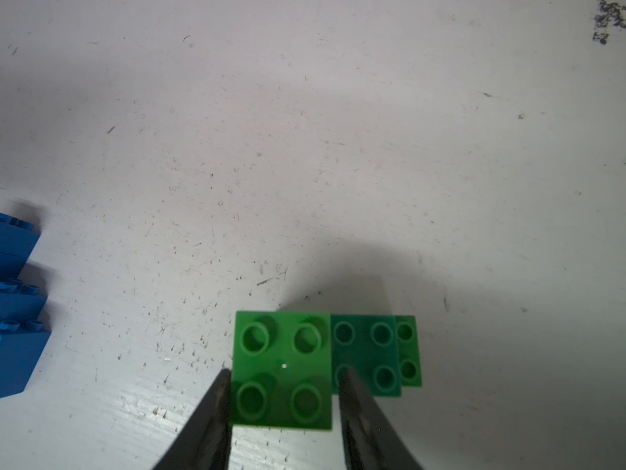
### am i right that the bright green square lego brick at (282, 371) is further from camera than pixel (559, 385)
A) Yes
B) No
B)

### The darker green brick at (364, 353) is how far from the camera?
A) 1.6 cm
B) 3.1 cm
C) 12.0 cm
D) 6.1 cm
C)

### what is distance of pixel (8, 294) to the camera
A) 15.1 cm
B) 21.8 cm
A)

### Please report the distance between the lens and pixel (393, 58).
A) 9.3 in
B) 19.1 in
A)

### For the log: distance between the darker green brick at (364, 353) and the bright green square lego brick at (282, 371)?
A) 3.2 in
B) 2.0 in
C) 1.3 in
B)

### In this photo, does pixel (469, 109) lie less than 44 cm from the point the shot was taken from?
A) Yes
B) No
A)

